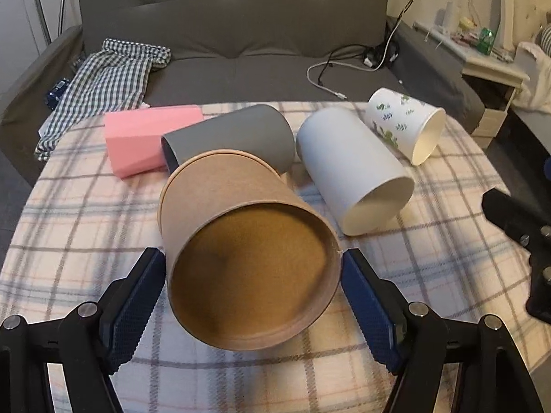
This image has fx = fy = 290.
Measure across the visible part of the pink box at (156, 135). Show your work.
Actual span ≈ 6.0 cm
Endpoints: (151, 107), (162, 168)
Span in the image = √((162 - 151)² + (168 - 107)²) = 62 px
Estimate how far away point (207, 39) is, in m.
0.909
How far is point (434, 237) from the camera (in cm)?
22.4
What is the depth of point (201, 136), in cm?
21.4
